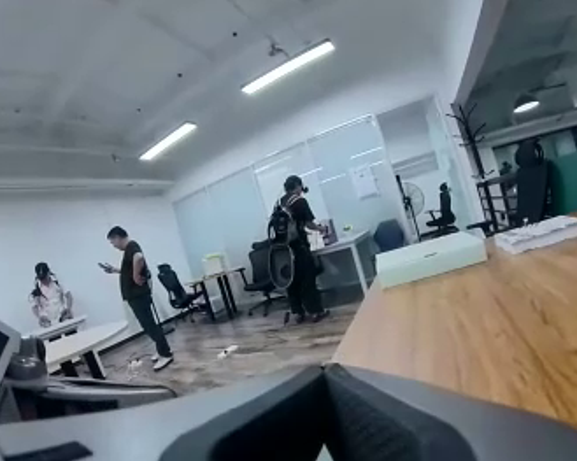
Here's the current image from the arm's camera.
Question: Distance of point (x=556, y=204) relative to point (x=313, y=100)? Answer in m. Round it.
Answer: 3.6m

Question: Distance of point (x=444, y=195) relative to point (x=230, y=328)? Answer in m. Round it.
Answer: 3.9m

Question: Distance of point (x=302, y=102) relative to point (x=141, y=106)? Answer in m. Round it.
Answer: 2.7m

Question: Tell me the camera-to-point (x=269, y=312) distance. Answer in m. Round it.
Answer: 3.8m

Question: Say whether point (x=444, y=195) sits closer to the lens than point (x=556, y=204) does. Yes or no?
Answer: No

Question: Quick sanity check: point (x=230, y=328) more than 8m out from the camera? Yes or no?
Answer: No

